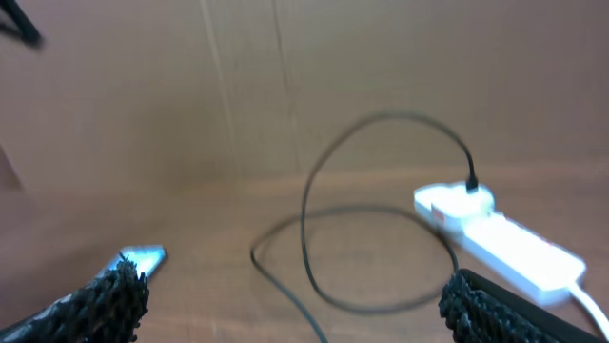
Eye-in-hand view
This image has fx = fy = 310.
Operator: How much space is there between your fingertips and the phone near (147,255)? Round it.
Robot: 43 centimetres
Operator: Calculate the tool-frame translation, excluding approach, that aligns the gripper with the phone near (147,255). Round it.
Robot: 23 centimetres left, then 23 centimetres down
